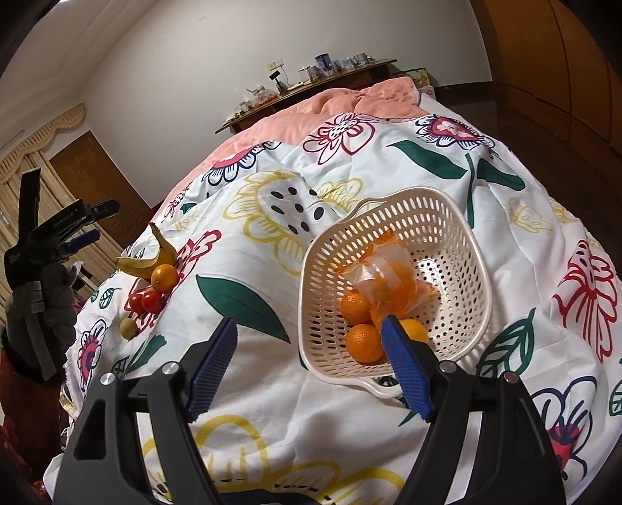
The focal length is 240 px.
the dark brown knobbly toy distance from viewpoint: not found
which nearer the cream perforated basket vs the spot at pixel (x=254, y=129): the cream perforated basket
